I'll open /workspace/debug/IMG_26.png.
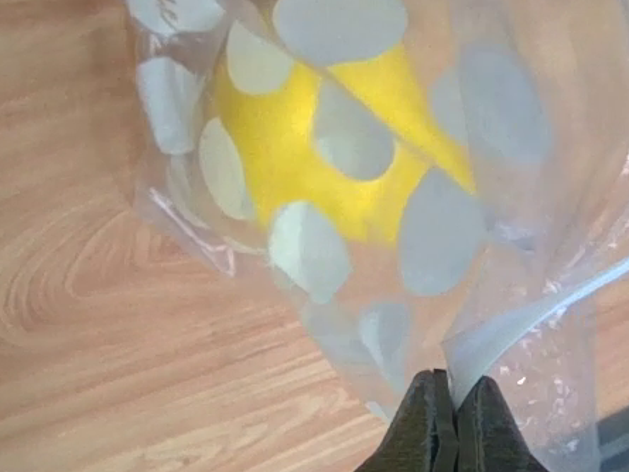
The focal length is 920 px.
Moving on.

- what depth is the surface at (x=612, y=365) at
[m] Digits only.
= 0.461
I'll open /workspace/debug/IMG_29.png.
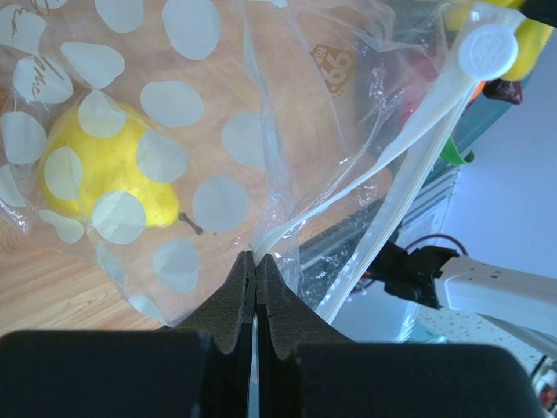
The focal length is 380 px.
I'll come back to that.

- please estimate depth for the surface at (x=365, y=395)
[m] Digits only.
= 0.030
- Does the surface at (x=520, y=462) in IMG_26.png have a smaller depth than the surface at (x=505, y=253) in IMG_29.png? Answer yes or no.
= yes
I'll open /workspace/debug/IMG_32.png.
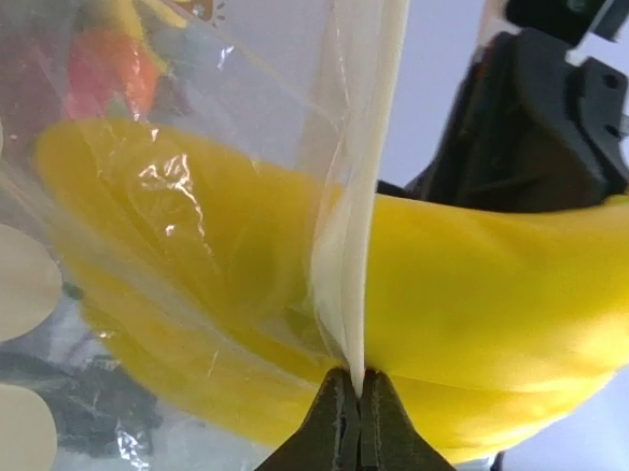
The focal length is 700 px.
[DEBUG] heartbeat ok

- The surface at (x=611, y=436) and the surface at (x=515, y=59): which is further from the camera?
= surface at (x=611, y=436)
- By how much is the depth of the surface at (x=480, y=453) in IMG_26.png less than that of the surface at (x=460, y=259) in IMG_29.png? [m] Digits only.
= 0.422
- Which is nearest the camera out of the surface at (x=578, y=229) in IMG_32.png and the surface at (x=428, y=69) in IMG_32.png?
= surface at (x=578, y=229) in IMG_32.png
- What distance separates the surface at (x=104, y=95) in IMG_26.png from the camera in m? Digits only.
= 0.314
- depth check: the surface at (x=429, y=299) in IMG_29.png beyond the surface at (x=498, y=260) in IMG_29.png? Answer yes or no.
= no
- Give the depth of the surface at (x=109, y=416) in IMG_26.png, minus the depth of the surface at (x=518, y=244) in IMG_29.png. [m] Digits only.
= -0.410
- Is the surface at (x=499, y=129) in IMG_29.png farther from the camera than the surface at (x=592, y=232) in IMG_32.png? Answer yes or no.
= yes
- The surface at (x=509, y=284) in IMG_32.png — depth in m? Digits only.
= 0.150
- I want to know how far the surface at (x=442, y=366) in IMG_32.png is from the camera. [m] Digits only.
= 0.154
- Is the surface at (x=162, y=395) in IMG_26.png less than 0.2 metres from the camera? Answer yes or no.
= no
